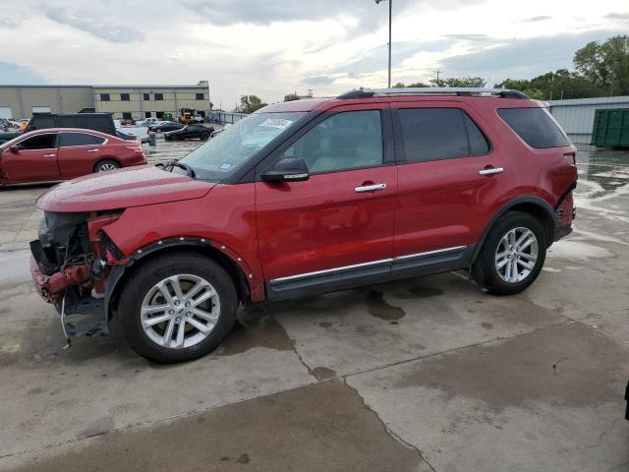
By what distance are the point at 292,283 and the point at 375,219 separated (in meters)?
0.85

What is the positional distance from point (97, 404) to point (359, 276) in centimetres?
210

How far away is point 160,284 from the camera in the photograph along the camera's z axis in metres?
3.36

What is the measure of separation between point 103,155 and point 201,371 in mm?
10478

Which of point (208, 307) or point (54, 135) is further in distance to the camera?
point (54, 135)

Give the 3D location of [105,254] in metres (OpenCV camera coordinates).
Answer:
(-1.43, 0.12, 3.34)

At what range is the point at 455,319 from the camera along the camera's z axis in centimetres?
427

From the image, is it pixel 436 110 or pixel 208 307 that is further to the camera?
pixel 436 110

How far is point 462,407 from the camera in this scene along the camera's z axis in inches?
117

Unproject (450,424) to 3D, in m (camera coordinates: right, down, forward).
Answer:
(0.79, 1.09, 2.82)

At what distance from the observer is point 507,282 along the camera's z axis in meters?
4.70

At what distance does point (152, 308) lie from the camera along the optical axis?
338 cm

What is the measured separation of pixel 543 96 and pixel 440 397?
78065 mm

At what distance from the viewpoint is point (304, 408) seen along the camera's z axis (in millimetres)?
2988

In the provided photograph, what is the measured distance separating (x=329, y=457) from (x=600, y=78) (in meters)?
90.8

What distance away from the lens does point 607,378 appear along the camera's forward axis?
330 cm

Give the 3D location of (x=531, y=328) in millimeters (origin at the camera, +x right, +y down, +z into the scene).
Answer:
(1803, 773, 4047)

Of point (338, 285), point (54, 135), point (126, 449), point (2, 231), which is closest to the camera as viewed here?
point (126, 449)

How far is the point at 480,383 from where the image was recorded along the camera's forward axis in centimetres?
323

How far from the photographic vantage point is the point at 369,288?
5.02 meters

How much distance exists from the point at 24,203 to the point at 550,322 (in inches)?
414

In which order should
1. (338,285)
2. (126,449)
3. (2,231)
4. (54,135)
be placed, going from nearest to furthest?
(126,449) < (338,285) < (2,231) < (54,135)

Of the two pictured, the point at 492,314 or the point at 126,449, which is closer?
the point at 126,449
